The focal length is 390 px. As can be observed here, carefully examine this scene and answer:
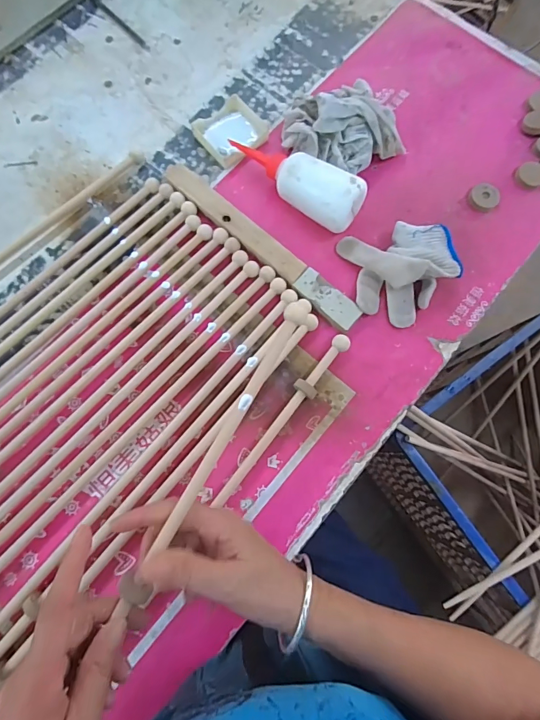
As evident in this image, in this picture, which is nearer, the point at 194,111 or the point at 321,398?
the point at 321,398

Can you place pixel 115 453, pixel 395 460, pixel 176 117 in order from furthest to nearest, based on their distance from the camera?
pixel 395 460 → pixel 176 117 → pixel 115 453

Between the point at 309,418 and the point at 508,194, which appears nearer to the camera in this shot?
the point at 309,418

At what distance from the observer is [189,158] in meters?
0.494

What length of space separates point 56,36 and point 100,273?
0.370m

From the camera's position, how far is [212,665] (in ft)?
1.164

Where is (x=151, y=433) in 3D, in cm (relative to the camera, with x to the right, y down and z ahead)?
(-12.7, 7.9, 41.4)

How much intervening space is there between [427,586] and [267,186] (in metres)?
0.995

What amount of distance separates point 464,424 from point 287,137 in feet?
2.905

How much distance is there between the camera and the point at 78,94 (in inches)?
20.13

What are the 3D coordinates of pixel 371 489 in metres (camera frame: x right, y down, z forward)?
(0.266, 0.340, 1.025)

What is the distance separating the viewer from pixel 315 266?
46.7 cm

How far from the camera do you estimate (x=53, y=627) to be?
0.244 metres

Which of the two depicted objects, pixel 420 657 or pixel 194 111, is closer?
pixel 420 657

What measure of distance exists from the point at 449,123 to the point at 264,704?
25.48 inches

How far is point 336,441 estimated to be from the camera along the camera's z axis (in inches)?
16.43

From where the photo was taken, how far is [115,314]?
0.440 m

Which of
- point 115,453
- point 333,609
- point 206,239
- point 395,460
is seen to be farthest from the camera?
point 395,460

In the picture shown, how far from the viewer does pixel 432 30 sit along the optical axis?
534 millimetres

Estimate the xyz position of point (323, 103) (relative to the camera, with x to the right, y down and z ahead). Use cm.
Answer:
(6.1, -29.2, 43.8)

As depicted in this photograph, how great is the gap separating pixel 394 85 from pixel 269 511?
1.875ft

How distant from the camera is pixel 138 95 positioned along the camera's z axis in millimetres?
513

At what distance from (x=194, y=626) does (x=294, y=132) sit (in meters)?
0.555
